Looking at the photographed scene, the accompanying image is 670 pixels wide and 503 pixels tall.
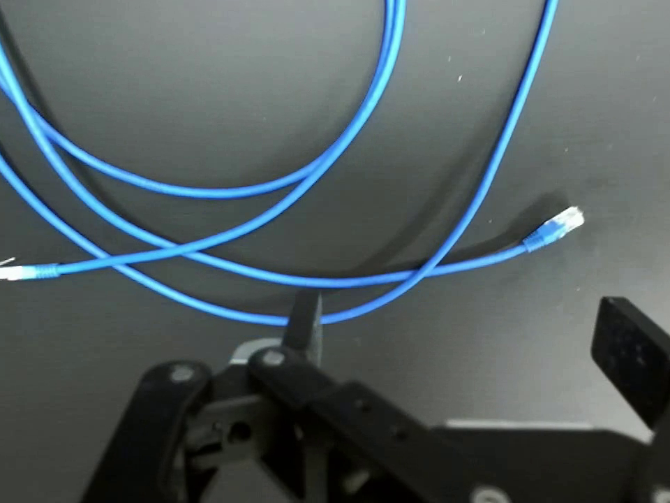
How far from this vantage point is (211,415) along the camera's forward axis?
0.11 metres

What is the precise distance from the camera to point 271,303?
35.6 cm

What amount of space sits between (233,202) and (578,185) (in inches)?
8.87

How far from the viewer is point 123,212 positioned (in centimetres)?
33.0

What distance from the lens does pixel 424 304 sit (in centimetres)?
36.0

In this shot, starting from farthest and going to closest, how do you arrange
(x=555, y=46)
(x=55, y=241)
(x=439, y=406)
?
1. (x=439, y=406)
2. (x=55, y=241)
3. (x=555, y=46)

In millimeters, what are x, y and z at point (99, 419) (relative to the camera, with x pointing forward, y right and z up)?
(388, -173, -124)

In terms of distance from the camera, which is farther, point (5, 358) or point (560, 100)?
point (5, 358)

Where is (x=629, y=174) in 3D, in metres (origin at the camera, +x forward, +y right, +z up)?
(0.328, 0.195, 0.051)

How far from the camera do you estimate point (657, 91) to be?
310 millimetres

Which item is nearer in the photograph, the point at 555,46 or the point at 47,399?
the point at 555,46

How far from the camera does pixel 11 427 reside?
1.270 ft

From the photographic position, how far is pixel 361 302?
35.9 cm

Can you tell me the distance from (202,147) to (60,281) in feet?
0.43

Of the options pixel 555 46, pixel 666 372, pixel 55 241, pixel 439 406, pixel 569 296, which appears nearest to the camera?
pixel 666 372

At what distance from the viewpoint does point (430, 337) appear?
371mm

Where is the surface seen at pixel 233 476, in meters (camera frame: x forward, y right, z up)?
(0.415, -0.081, -0.180)

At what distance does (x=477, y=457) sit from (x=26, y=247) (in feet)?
1.10

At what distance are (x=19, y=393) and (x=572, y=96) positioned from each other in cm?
42.5

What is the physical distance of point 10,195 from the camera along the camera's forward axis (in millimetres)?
324

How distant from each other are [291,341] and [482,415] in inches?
12.60

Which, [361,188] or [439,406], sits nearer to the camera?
[361,188]

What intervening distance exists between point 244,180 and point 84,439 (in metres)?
0.24
